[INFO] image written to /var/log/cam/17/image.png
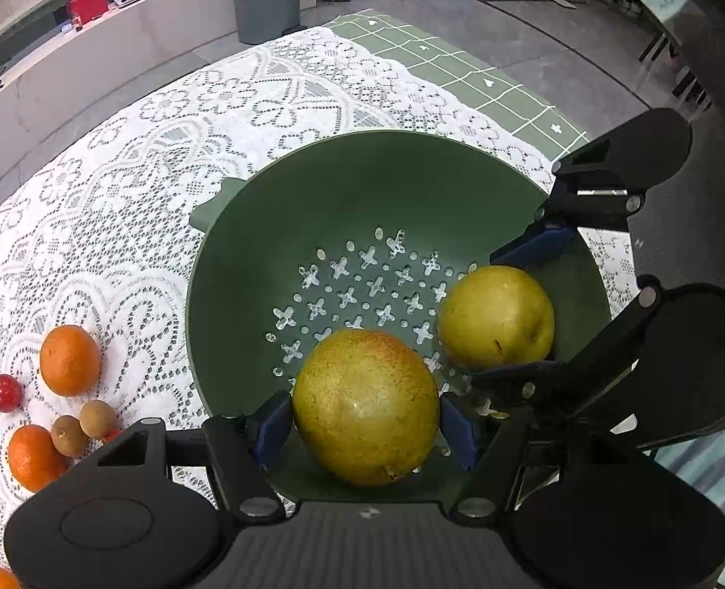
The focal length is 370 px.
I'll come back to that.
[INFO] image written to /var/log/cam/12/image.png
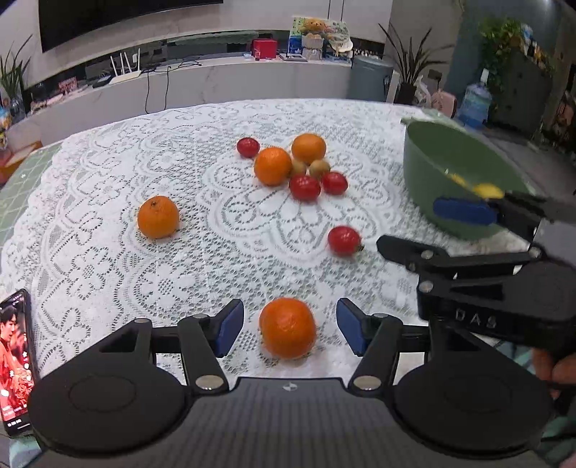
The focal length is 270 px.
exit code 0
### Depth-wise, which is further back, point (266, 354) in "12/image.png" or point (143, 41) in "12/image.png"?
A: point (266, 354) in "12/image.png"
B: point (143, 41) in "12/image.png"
B

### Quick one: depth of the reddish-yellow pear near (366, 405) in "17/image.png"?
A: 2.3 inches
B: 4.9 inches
B

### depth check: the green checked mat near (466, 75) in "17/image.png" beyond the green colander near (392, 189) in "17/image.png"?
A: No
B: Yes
B

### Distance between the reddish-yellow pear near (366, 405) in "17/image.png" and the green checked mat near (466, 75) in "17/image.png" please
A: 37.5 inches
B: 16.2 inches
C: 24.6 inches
B

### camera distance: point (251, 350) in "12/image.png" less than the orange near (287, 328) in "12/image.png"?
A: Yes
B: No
B

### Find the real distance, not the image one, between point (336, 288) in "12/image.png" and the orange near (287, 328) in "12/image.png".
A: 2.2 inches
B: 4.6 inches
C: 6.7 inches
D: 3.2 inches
D

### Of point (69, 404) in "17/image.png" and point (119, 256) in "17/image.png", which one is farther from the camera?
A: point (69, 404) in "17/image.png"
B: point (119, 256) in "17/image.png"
B

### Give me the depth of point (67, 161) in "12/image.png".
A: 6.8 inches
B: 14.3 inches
B

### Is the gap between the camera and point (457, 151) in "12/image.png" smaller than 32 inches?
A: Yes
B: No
A

